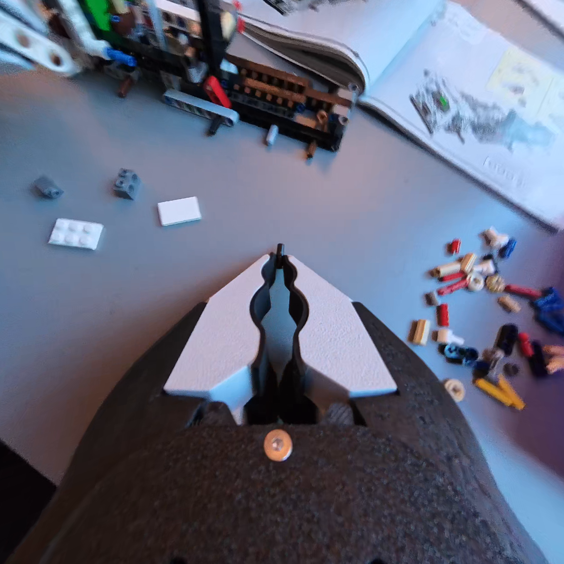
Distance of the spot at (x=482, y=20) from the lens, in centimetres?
24.8 centimetres.
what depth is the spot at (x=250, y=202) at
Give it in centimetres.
16.6 centimetres.
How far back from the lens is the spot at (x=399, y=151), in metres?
0.193 metres.
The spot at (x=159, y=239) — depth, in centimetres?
15.2 centimetres.
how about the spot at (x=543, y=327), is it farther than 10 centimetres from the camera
Yep.
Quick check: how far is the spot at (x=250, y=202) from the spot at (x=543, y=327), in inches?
8.9 inches.
